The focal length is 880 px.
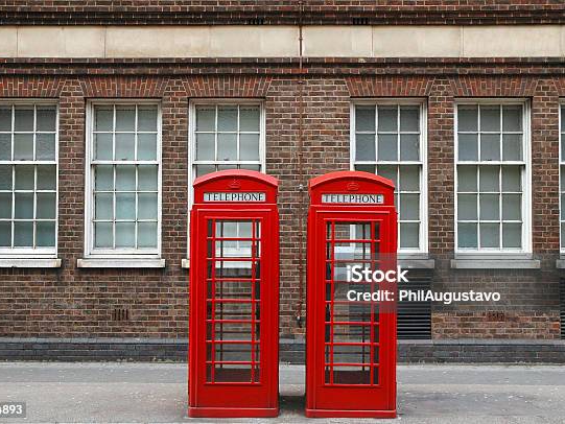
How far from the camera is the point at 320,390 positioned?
9159 millimetres

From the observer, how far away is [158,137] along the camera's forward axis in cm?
1385

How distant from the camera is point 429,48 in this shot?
1362cm

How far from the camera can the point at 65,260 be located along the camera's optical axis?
44.7ft

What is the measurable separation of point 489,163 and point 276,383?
6.21 metres

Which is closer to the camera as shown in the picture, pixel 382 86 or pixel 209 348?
pixel 209 348

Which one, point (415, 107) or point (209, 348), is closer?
point (209, 348)

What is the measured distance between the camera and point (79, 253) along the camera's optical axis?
13628mm

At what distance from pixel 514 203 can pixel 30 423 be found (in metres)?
8.28

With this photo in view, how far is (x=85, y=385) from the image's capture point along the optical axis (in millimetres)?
11133

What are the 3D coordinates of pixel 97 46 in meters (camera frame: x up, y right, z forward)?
(2.56, -2.85, 13.65)

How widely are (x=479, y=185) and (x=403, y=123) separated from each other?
1535 mm

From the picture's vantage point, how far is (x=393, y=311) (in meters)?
9.15

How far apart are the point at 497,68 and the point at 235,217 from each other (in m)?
6.33

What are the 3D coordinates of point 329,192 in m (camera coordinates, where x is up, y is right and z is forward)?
(0.20, 0.49, 9.14)

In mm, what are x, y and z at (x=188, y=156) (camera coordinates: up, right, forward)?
(865, -1456, 13694)

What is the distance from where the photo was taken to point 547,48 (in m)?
13.6

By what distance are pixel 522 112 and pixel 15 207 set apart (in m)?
8.11

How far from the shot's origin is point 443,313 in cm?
1359

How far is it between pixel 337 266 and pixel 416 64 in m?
5.45
